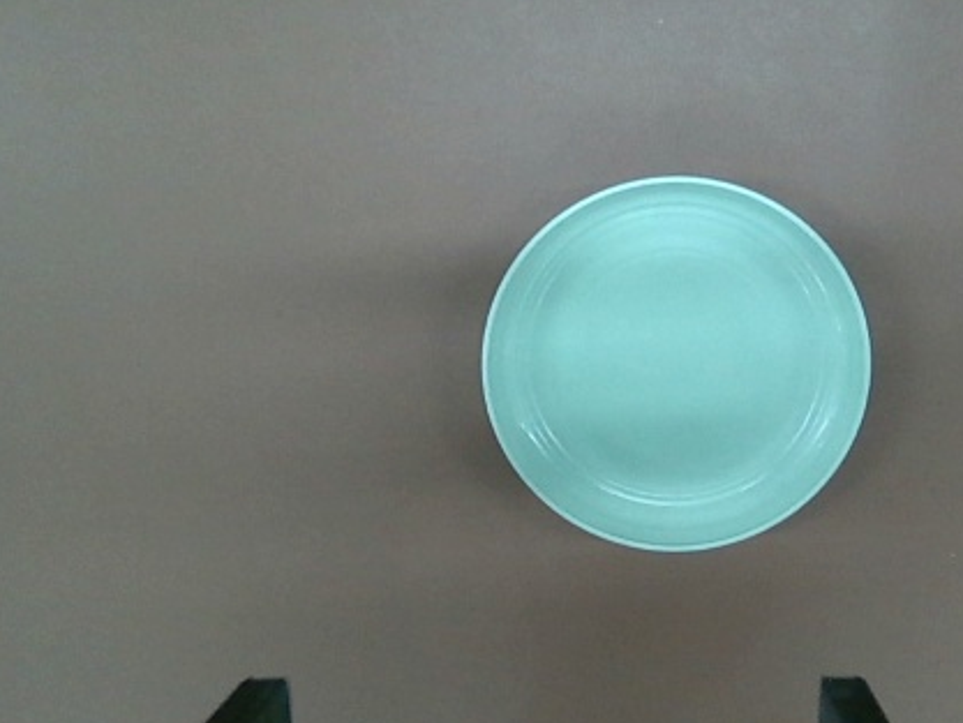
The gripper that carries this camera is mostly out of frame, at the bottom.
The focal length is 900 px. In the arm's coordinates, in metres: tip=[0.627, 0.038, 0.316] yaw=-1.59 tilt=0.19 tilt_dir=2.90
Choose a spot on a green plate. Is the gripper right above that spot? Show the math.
Green plate: pixel (677, 331)
Spot straight below the gripper: (620, 311)
Gap right in the image ≈ 0.030 m
Gap up in the image ≈ -0.011 m
Image right, in the arm's axes = (cos(yaw), sin(yaw)) = (cos(-1.59), sin(-1.59)) = (-0.019, -1.000)
Image up, in the arm's axes = (-sin(yaw), cos(yaw)) = (1.000, -0.019)
Move = gap right · image right + gap up · image up = 0.030 · (-0.019, -1.000) + (-0.011) · (1.000, -0.019) = (-0.012, -0.030) m
Goal = tip + move = (0.627, 0.038) + (-0.012, -0.030) = (0.615, 0.008) m
Length of the move = √((-0.012)² + (-0.030)²) = 0.032 m
Lined up (within 0.02 m)? 0.032 ≥ 0.02, so no
